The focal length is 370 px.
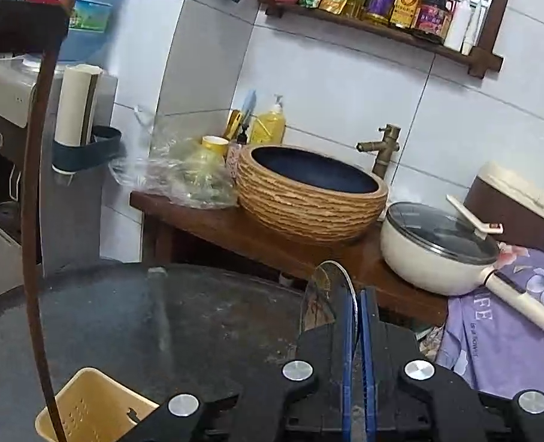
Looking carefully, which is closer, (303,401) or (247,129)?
(303,401)

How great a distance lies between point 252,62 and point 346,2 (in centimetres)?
37.4

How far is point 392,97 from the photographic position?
1.027 metres

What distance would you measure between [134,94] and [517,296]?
1.009 meters

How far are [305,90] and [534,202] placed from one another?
76.1cm

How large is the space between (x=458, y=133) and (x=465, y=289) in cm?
52.9

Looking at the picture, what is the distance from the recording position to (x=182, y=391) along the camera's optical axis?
41.1 cm

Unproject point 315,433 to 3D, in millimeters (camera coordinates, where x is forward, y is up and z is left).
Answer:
(66, -43, -7)

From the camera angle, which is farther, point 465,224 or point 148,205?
point 148,205

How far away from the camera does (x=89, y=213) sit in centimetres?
99.4

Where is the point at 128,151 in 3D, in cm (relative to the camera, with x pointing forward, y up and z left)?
(92.5, 17.5, 39.0)

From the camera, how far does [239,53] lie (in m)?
1.115

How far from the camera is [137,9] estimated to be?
0.803 meters

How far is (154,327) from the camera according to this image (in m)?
0.501

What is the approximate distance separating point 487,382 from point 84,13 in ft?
3.896

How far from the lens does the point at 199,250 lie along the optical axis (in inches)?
39.75

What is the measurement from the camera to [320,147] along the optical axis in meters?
1.152

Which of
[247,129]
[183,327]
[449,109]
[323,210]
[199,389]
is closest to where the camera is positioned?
[199,389]

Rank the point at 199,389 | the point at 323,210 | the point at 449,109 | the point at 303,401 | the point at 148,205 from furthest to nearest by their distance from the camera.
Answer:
the point at 449,109 > the point at 148,205 > the point at 323,210 > the point at 199,389 > the point at 303,401

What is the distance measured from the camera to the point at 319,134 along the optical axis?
44.95 inches

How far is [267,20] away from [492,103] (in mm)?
767

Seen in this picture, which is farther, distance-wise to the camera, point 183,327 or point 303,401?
point 183,327

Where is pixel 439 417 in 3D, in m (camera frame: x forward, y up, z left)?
(0.061, -0.040, -0.031)
